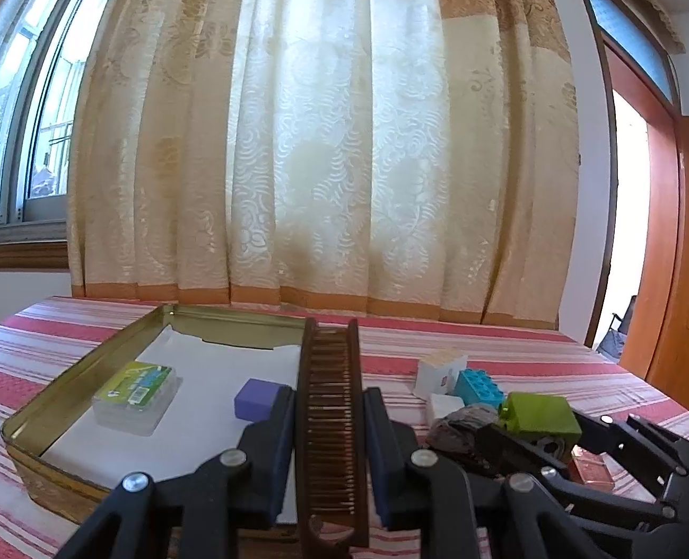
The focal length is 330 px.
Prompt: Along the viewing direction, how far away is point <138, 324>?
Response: approximately 11.4 in

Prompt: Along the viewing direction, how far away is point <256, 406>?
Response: approximately 9.2 in

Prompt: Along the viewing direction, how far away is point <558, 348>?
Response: approximately 22.0 in

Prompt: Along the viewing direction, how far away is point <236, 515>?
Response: approximately 2.2 in

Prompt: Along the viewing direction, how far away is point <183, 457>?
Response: approximately 7.0 in

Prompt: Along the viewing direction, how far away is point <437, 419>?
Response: approximately 10.1 in

